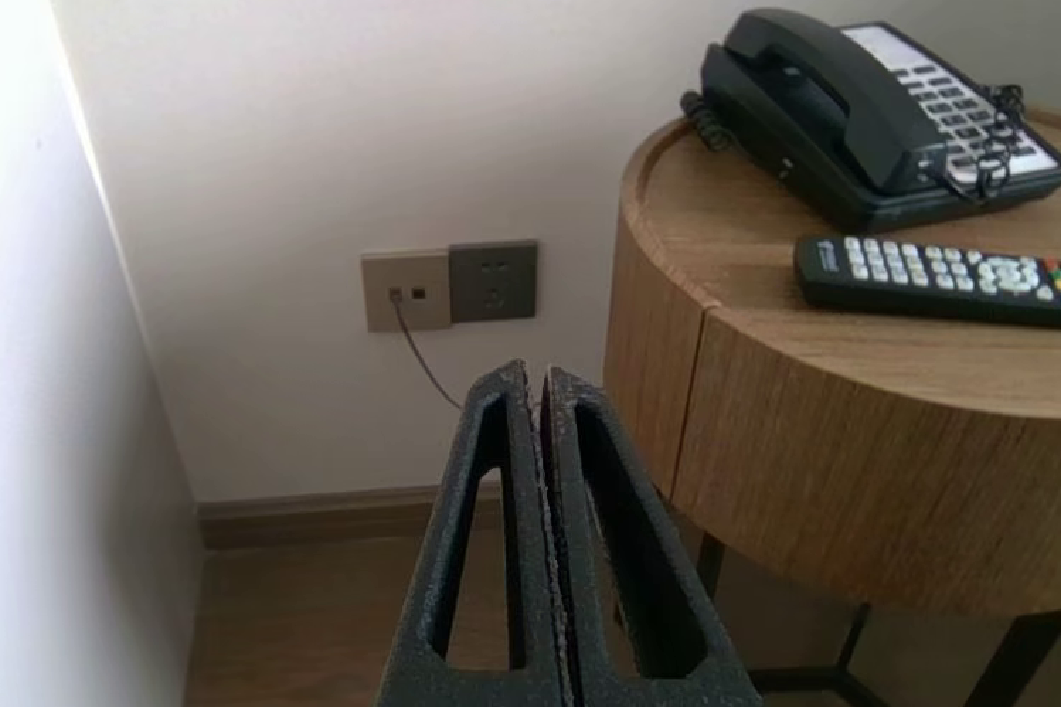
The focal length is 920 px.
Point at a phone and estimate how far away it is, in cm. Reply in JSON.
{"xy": [903, 145], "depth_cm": 52.8}
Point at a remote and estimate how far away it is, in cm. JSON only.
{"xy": [884, 275], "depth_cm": 49.4}
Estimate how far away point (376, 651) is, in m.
1.010
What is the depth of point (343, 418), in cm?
101.6
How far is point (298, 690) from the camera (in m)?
0.970
